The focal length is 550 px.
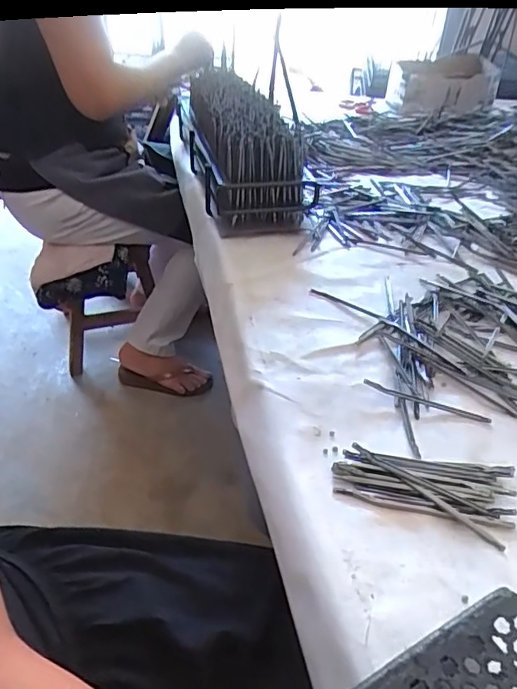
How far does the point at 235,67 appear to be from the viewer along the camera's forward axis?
56.26 inches

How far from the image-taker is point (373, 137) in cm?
110.9

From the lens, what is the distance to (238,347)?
607mm

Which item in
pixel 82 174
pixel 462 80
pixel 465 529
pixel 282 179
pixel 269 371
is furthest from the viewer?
pixel 462 80

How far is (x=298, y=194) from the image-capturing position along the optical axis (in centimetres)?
79.6

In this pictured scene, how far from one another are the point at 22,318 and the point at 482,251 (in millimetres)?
1181

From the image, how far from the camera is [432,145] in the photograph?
118.5 centimetres

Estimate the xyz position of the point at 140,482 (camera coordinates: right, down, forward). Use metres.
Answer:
(-0.237, 0.277, 1.101)

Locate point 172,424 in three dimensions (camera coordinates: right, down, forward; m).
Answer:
(-0.188, 0.176, 1.202)

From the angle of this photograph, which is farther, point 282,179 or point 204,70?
point 204,70

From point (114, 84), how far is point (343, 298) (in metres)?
0.501

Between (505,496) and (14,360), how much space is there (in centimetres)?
119.2

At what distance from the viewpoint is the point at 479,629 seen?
9.79 inches

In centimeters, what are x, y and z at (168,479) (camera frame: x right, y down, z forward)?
(-18.3, 27.3, 111.0)

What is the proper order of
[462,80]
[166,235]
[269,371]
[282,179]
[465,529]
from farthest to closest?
[462,80] → [166,235] → [282,179] → [269,371] → [465,529]

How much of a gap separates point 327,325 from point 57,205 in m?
0.647

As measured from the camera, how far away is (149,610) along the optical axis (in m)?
0.423

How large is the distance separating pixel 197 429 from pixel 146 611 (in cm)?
77.2

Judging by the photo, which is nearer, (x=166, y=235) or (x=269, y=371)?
(x=269, y=371)

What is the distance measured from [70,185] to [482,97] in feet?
3.408

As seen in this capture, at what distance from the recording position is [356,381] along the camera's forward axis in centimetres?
55.8

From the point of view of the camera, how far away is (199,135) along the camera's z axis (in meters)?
0.921

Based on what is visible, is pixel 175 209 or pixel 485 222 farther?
pixel 175 209
